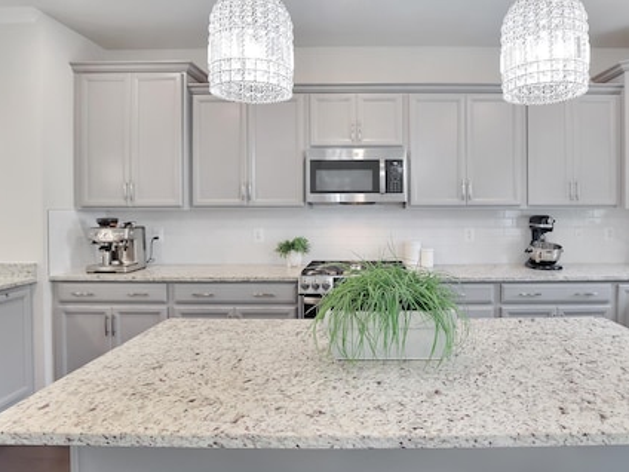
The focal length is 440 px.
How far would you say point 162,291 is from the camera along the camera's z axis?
3.14 meters

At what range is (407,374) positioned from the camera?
115 cm

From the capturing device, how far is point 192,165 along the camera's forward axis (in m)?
3.40

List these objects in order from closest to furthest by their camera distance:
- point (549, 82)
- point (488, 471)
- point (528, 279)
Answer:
1. point (488, 471)
2. point (549, 82)
3. point (528, 279)

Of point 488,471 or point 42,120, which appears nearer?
point 488,471

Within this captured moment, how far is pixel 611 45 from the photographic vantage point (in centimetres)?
320

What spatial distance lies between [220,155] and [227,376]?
7.90 feet

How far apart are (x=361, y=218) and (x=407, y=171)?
58 cm

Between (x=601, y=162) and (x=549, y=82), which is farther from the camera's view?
(x=601, y=162)

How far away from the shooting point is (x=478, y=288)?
291cm

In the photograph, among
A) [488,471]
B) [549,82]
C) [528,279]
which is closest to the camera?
[488,471]

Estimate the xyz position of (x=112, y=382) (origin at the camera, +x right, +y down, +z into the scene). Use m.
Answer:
(-0.51, 0.37, 1.19)

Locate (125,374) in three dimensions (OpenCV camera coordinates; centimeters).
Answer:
(-50, 37, 125)

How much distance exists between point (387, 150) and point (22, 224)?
2526 millimetres

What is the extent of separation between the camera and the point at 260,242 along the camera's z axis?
12.0ft

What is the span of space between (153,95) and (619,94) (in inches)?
136

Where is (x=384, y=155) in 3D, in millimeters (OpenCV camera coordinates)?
(533, -603, 3180)

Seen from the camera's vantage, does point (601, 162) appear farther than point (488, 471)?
Yes

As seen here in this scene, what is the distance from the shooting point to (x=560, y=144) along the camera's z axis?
10.0 feet

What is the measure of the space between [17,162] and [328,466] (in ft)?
9.91

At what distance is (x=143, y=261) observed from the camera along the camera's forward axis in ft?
11.7

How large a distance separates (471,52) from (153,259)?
3088 mm

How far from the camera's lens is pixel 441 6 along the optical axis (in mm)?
2714
